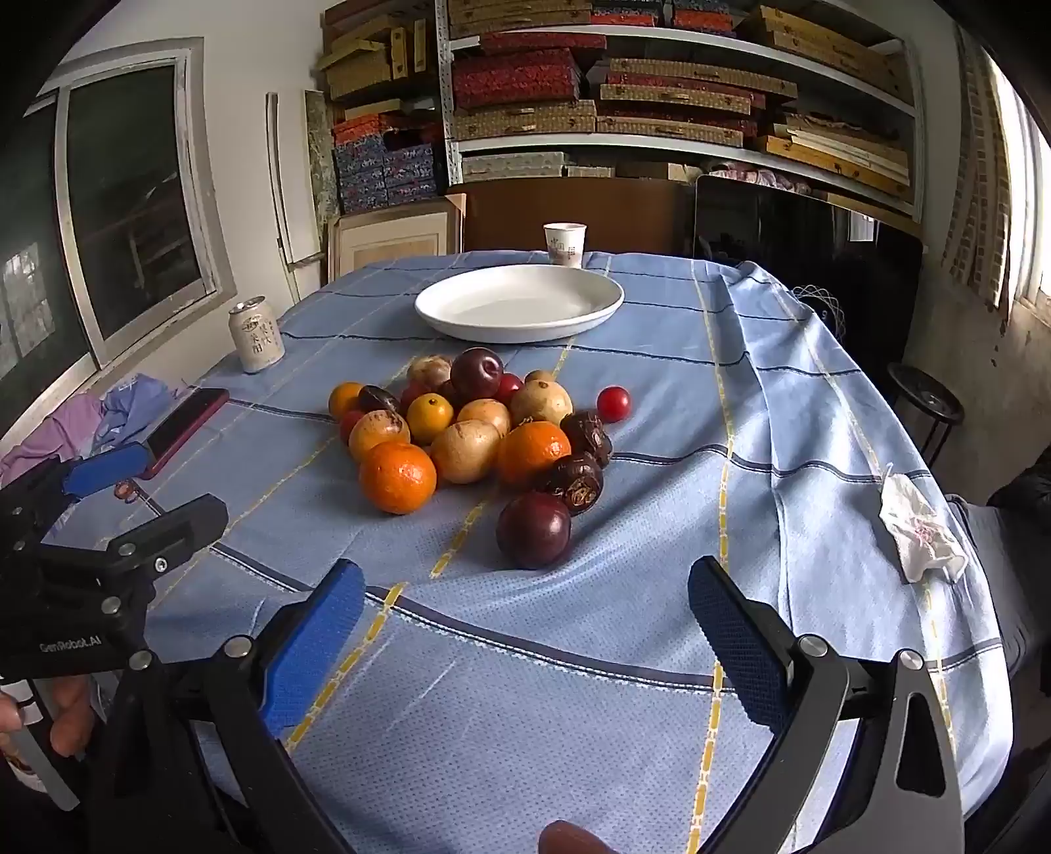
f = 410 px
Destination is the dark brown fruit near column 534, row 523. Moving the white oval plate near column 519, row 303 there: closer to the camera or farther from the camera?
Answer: closer
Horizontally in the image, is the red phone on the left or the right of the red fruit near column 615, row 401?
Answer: left
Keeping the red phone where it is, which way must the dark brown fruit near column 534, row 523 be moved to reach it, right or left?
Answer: left
